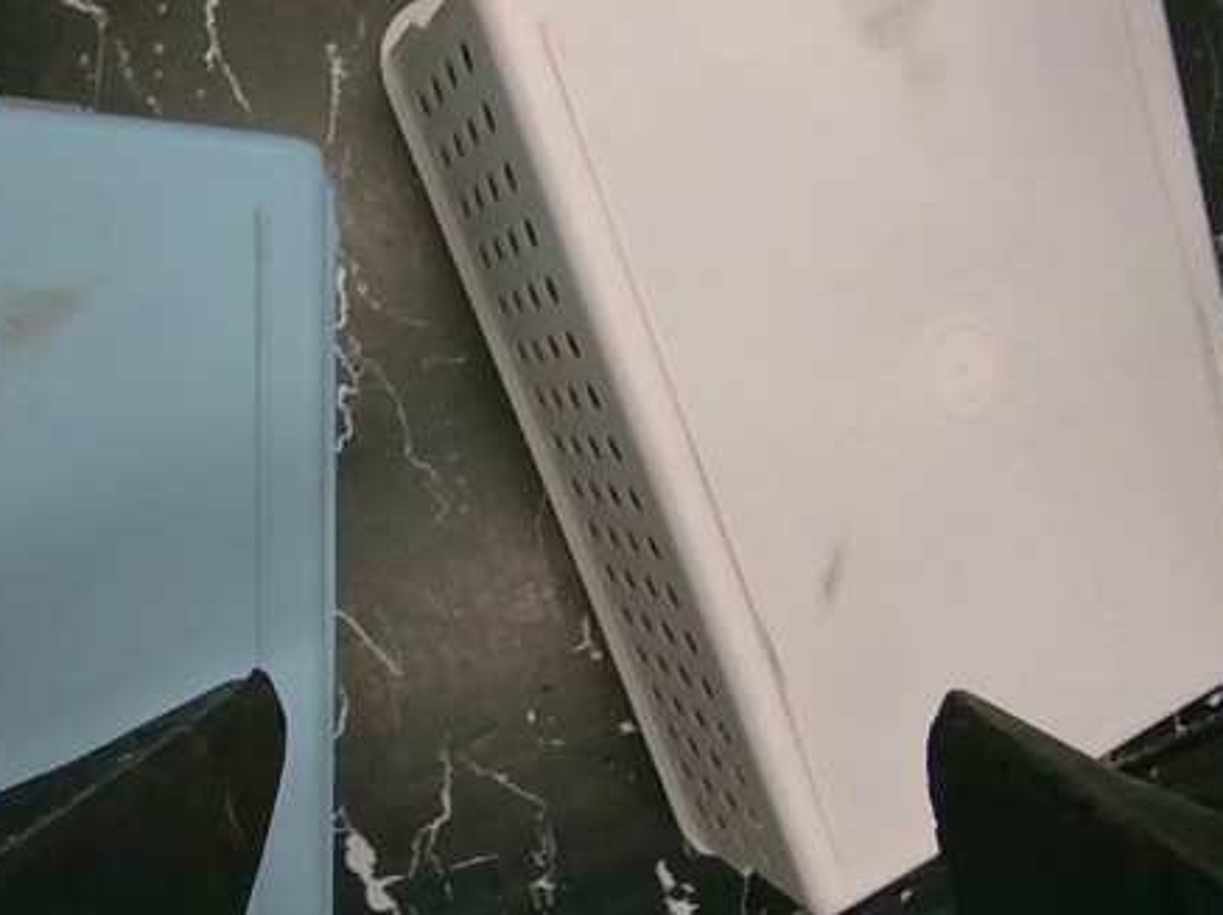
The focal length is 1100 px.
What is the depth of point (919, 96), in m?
0.28
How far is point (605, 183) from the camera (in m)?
0.26
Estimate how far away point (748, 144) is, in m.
0.27
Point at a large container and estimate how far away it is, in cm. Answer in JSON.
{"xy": [810, 180], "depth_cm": 27.6}
